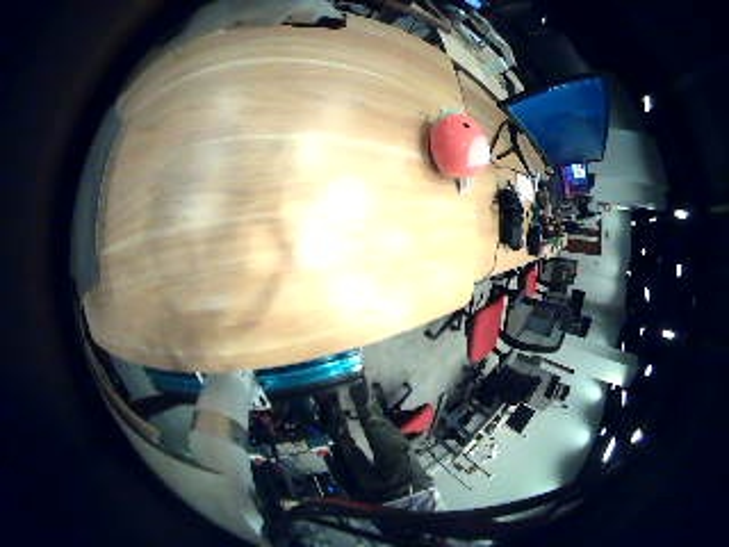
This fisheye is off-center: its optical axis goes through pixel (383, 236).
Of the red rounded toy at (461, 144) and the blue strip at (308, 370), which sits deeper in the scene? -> The blue strip
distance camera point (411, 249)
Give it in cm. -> 29 cm
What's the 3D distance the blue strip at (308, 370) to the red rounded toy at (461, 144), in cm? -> 48 cm
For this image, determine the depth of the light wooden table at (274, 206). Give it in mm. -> 185 mm
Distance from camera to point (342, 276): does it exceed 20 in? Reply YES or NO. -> NO
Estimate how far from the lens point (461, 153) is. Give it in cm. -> 23 cm
